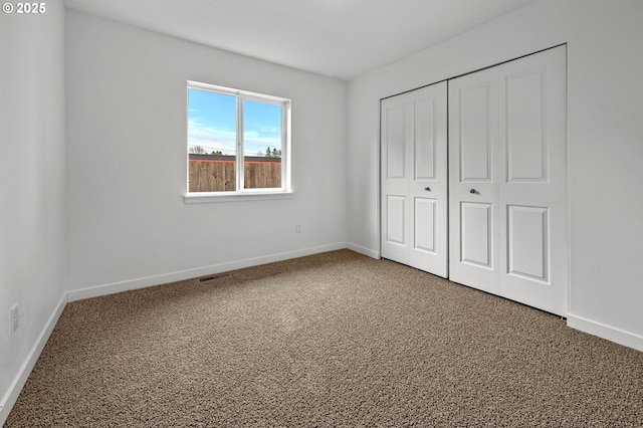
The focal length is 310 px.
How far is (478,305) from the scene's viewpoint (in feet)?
8.54

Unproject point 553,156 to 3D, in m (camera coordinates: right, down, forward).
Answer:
(1.78, -0.44, 2.37)

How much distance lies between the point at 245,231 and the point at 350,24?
2454mm

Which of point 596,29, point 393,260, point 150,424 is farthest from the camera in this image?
point 393,260

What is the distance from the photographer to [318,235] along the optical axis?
14.4 ft

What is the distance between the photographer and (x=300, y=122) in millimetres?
4109

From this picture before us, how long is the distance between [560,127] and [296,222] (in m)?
2.91

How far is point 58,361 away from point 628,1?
4102mm

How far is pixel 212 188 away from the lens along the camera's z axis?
11.7ft

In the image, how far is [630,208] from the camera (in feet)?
6.49

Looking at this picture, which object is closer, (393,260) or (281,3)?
(281,3)

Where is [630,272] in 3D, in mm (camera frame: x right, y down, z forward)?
(1996, 380, 1992)

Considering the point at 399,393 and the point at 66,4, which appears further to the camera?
the point at 66,4

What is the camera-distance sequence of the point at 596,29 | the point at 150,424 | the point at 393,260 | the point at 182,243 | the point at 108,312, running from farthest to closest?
1. the point at 393,260
2. the point at 182,243
3. the point at 108,312
4. the point at 596,29
5. the point at 150,424

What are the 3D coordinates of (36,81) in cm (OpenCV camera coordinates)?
(-174, -81, 188)

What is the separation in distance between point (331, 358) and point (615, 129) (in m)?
2.35

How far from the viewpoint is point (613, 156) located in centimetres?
204

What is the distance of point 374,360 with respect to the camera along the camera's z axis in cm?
181

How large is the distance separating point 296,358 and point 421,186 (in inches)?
94.6

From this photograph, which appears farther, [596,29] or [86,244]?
[86,244]

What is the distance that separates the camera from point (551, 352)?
6.23 ft

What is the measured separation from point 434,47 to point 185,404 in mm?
3668

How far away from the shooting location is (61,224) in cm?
251
